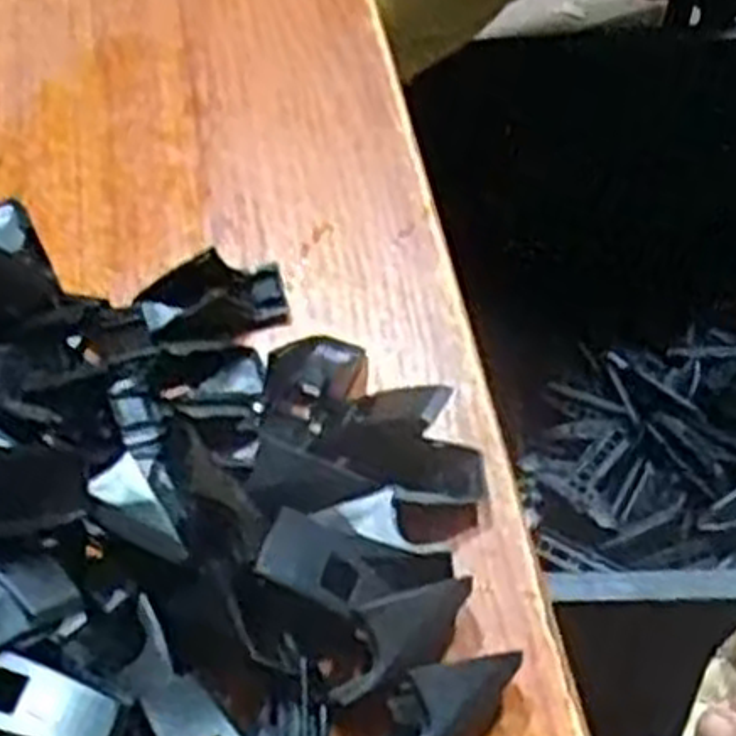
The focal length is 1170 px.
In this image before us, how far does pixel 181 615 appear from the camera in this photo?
0.254m

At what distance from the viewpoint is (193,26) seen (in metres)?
0.393

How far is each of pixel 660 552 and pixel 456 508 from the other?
1.764 ft

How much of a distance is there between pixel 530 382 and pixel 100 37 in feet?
1.785

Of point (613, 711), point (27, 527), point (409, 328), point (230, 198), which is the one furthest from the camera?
point (613, 711)

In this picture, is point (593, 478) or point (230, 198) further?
point (593, 478)

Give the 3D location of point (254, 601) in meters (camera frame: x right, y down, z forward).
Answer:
(-0.024, 0.050, 0.249)

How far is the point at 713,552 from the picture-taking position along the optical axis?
2.576 feet

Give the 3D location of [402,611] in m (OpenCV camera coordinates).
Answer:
(0.008, 0.053, 0.253)

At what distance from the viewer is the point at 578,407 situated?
87.0 centimetres

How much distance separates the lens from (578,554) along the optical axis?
30.80 inches

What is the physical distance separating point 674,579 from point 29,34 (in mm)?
380

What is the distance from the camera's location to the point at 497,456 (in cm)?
29.0

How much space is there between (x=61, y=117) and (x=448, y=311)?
0.487 feet

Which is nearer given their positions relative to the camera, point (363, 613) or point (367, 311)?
point (363, 613)

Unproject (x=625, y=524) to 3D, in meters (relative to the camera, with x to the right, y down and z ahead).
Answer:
(0.176, 0.107, 0.796)

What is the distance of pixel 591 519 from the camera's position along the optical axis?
0.797m

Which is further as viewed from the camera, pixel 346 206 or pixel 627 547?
pixel 627 547

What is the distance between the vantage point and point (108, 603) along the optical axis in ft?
0.847

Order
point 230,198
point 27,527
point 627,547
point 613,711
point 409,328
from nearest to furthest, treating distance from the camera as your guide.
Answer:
1. point 27,527
2. point 409,328
3. point 230,198
4. point 613,711
5. point 627,547

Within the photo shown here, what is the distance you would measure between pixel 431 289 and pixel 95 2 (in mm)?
177

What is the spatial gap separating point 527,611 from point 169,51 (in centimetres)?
22.6

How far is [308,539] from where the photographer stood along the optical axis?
252 millimetres
